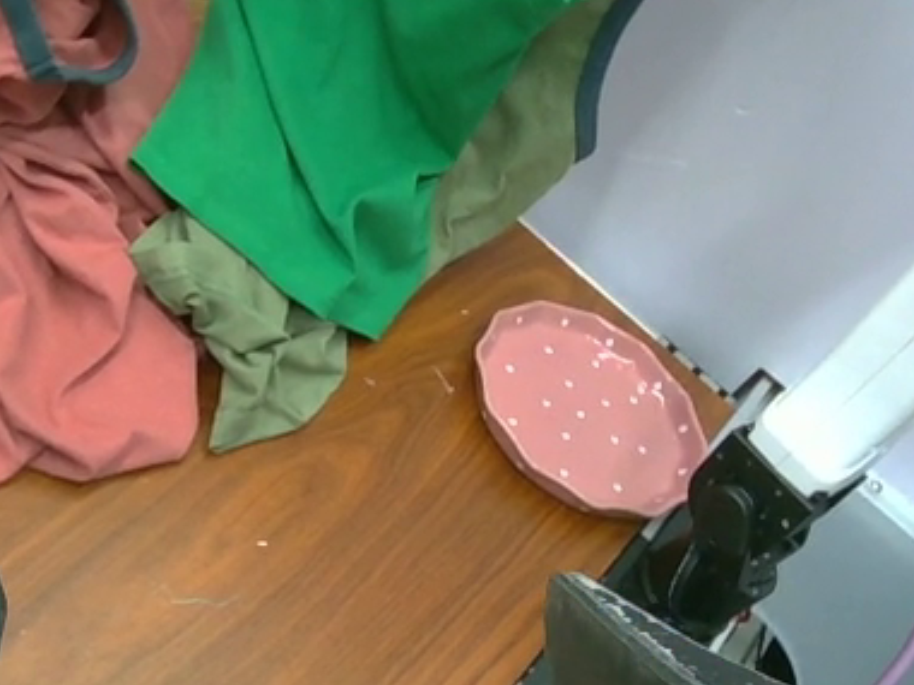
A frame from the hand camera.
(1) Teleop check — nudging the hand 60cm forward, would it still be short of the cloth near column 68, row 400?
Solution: No.
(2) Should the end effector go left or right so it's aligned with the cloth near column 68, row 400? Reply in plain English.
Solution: Should be left.
